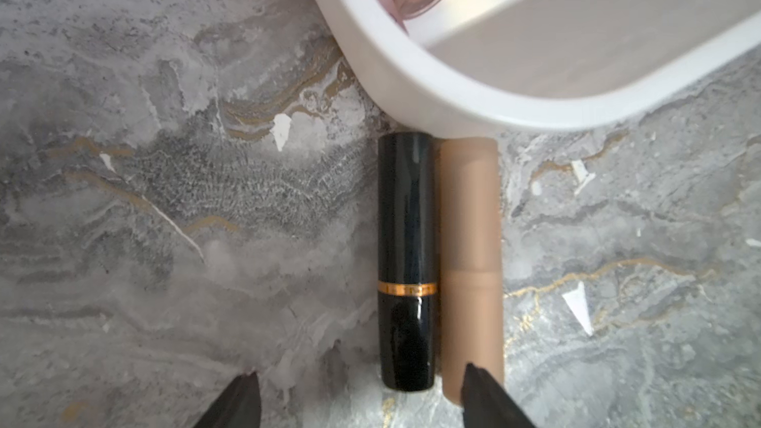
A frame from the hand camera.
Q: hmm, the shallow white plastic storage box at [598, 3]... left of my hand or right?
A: Right.
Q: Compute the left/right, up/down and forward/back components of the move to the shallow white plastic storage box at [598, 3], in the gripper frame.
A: Right by 9.4 cm, up by 8.9 cm, forward by 8.9 cm.
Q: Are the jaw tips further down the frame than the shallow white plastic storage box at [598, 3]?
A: Yep.
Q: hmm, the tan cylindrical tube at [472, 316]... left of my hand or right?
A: Right.
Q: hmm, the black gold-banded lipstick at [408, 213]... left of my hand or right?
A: Right.
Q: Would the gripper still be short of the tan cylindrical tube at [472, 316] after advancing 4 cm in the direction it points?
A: Nope.
